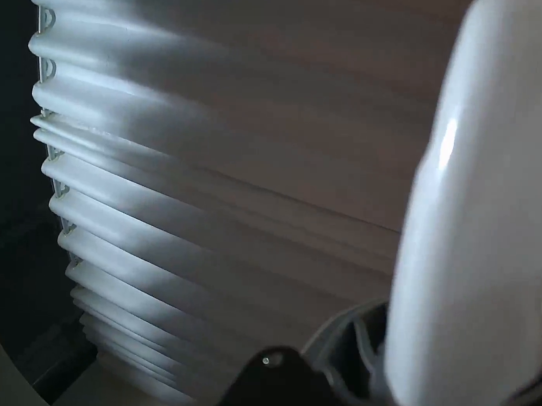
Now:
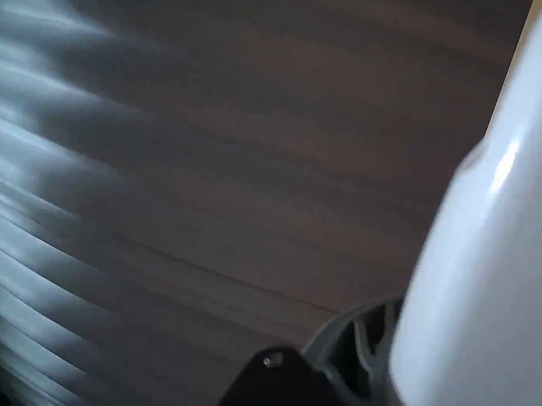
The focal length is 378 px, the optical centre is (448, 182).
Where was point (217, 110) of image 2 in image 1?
[296, 34]
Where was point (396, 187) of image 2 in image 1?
hidden
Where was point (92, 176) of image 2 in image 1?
[176, 113]
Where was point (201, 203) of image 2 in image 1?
[286, 133]
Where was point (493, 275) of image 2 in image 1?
moved
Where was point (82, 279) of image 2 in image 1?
[174, 217]
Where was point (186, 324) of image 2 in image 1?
[277, 254]
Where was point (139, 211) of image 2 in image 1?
[226, 144]
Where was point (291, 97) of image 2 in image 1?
[368, 13]
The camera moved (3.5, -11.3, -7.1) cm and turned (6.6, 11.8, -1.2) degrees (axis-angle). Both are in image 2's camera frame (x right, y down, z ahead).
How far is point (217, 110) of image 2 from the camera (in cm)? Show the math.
Match in image 1: (296, 34)
Lens distortion: too large to triangulate
Estimated depth ≈ 110.0 cm
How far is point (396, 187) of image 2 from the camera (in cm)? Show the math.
Match in image 1: hidden, so can't triangulate
Estimated depth ≈ 118.1 cm
